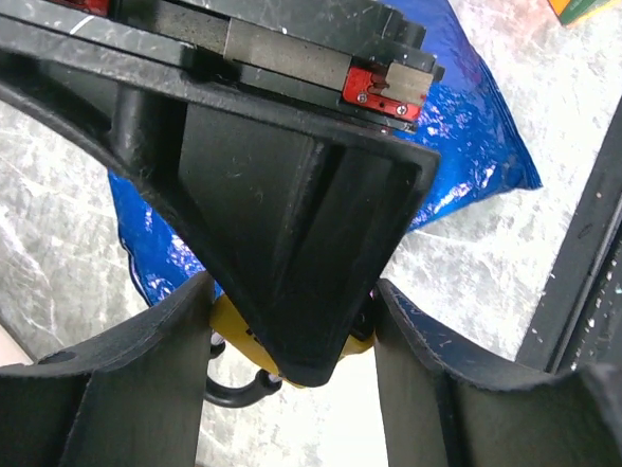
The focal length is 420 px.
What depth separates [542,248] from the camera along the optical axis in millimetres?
319

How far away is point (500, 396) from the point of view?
47mm

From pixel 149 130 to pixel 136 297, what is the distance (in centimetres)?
28.8

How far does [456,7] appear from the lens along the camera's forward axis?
0.325 m

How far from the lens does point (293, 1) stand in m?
0.076

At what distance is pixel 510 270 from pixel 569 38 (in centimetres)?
18.7

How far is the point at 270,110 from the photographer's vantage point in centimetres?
7.9

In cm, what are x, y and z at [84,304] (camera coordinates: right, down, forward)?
(-18.9, 5.9, 34.4)

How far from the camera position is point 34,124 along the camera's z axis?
13.75 inches

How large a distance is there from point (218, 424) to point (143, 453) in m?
0.281

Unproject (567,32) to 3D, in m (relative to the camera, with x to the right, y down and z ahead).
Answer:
(0.201, -0.157, 0.319)

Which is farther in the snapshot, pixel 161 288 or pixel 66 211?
pixel 66 211

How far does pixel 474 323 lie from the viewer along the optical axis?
32.2cm

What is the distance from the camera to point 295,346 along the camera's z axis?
11.7cm

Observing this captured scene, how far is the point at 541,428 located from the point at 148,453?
73 millimetres

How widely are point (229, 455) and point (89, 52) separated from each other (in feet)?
1.106

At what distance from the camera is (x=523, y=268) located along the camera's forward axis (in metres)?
0.319

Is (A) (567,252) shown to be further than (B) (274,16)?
Yes

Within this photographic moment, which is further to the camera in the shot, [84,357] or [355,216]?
[355,216]

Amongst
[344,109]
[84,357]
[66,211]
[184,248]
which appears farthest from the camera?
[66,211]

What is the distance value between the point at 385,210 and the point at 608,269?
308 mm

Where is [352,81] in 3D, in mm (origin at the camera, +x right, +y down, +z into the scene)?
(9, -34, 93)

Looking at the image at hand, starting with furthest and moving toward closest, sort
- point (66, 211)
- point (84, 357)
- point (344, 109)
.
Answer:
point (66, 211) → point (344, 109) → point (84, 357)
